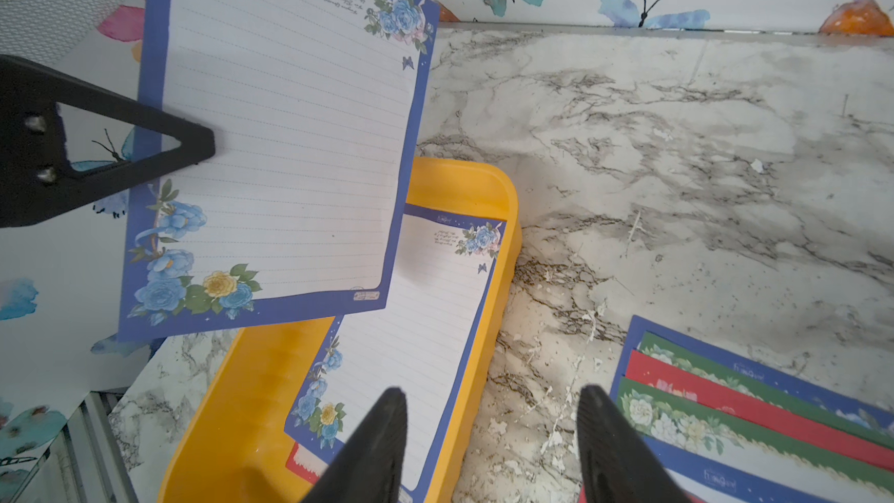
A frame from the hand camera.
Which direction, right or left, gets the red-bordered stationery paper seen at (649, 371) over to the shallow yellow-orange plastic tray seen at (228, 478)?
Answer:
left
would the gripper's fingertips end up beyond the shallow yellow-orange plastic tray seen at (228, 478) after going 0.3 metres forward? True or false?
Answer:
true
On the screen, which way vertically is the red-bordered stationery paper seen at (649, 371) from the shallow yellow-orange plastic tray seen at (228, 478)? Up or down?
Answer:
up
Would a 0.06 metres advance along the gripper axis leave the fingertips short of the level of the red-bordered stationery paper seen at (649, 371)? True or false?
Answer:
true
